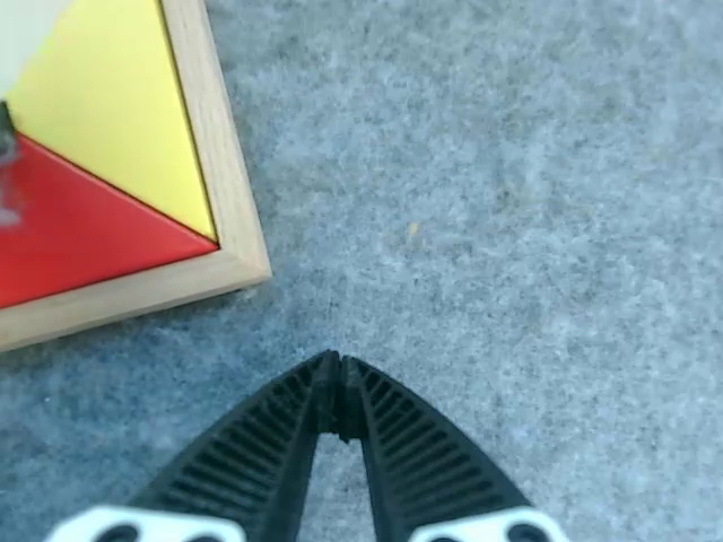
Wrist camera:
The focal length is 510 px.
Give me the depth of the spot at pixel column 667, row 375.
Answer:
~13.8 cm
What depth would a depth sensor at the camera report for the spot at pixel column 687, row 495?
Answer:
~13.4 cm
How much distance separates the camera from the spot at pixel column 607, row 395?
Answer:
~13.7 cm
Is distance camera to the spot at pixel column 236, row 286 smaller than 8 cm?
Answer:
no
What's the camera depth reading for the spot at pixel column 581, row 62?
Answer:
~14.9 cm
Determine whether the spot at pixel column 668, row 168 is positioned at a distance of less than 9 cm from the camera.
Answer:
no
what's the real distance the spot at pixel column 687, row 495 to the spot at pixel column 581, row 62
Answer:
~12.3 cm
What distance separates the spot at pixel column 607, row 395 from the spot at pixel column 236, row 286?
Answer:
~10.3 cm
